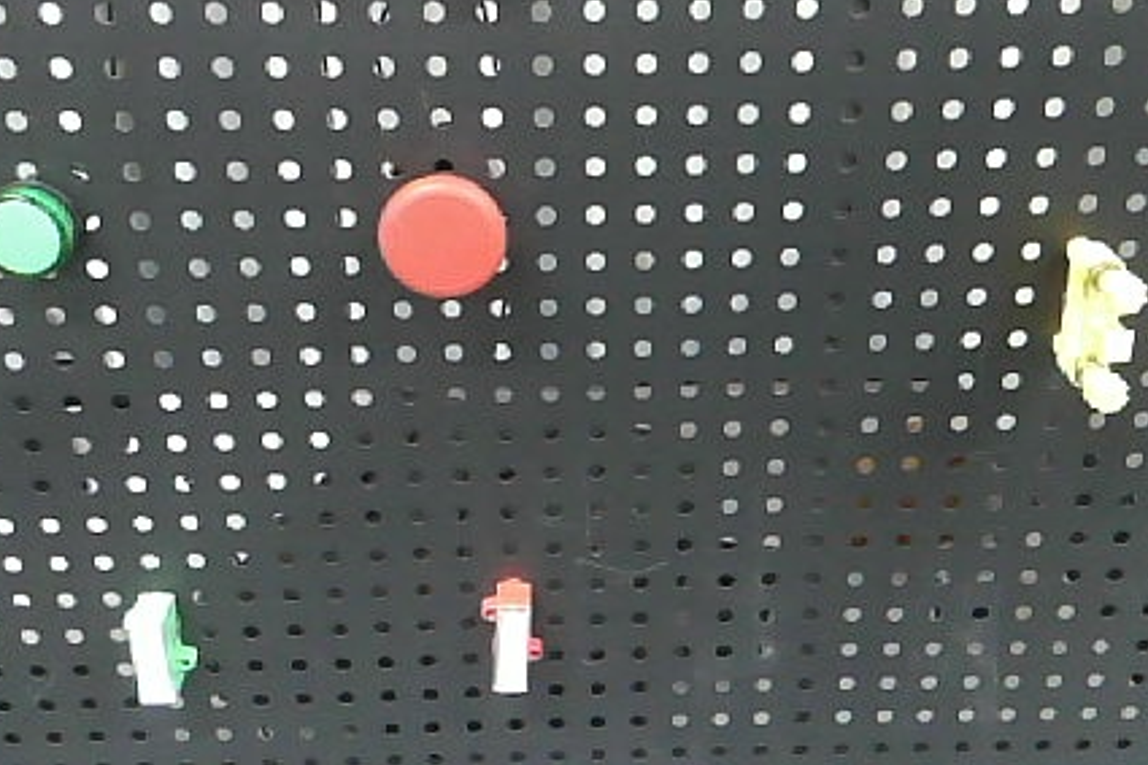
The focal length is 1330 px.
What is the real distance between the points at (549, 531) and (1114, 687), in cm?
23.0
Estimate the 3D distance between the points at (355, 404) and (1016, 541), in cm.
24.1
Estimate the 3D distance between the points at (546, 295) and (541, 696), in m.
0.162
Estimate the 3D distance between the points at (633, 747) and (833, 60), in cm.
26.9
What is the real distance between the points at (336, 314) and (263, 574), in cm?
10.5
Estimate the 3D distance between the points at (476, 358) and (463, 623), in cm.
10.4
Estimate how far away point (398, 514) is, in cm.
46.7
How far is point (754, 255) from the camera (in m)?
0.429
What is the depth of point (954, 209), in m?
0.427
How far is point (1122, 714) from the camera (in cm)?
52.1
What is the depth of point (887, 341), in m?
0.446
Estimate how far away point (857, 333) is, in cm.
44.5
